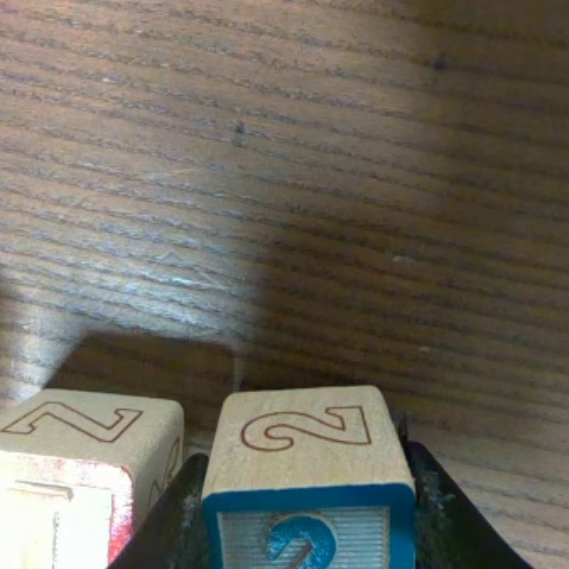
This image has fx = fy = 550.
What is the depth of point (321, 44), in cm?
9.9
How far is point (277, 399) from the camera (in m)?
0.099
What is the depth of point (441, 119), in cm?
10.0
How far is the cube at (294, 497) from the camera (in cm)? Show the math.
Real span ≈ 2.9 cm
Edges: (203, 497), (414, 497)
Span in the image = 414 - 203 = 211 px
Depth = focal length · real span / span in the image = 550 · 2.9 / 211 = 7.6 cm
